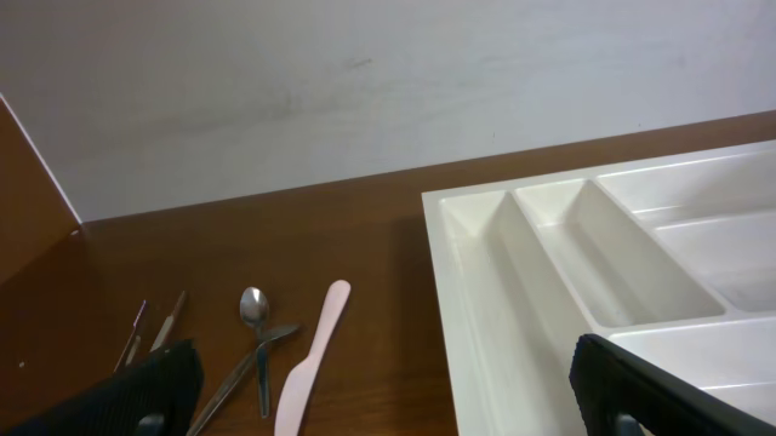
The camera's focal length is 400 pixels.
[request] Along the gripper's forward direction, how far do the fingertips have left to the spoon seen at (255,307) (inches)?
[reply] About 8.8 inches
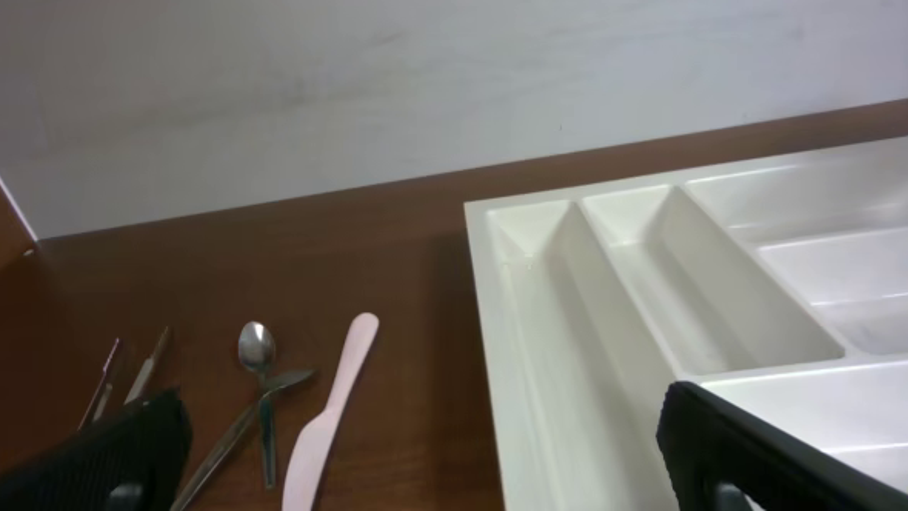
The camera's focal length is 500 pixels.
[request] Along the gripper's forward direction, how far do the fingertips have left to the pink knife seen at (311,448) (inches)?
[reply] About 5.6 inches
